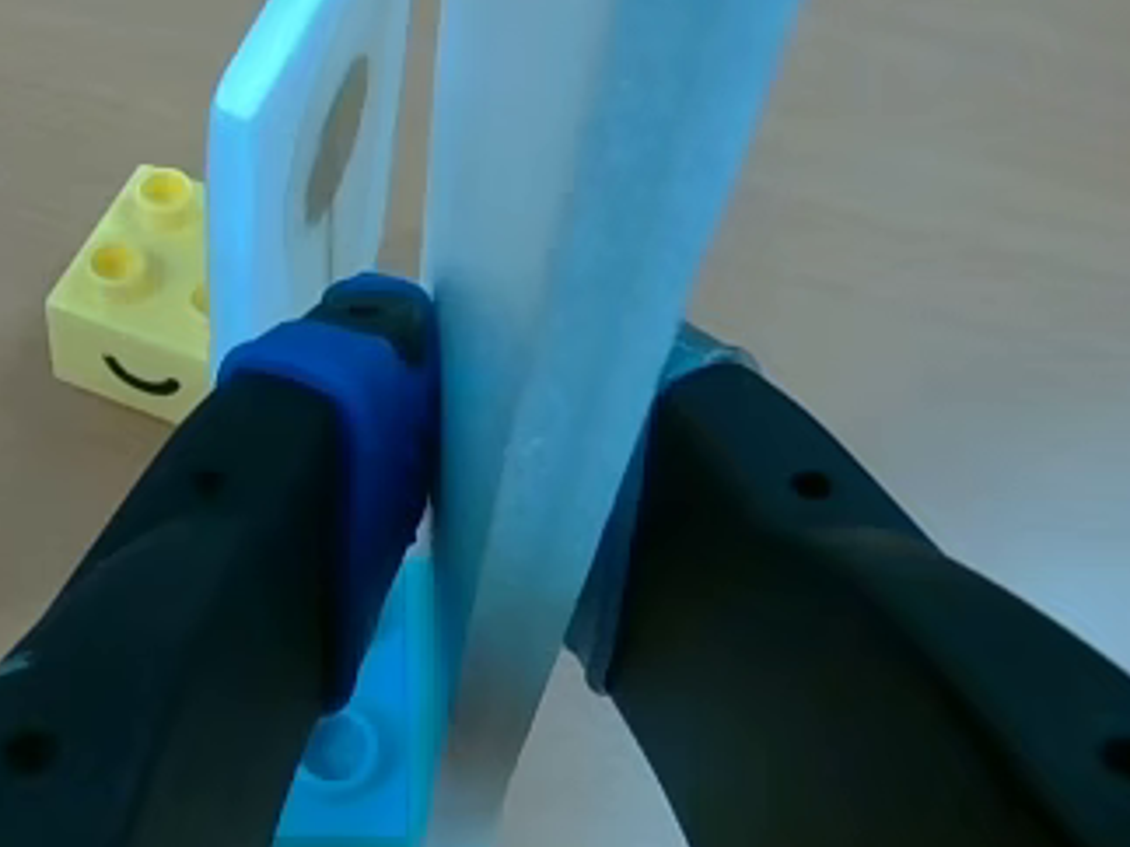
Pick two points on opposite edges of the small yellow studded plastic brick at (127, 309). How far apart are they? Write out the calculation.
Actual size ≈ 3.3 cm
Opposite edges: (127, 183), (127, 404)
Apparent size = 404 - 183 = 221 px
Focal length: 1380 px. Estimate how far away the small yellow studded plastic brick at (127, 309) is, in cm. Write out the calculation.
Distance from the camera = focal length * actual size / apparent size = 1380 * 3.3 / 221 = 20.6 cm
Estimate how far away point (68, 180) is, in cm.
23.3
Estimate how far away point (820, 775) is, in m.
0.085
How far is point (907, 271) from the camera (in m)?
0.237
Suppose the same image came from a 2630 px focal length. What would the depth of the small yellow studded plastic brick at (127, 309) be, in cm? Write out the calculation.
Distance from the camera = focal length * actual size / apparent size = 2630 * 3.3 / 221 = 39.3 cm
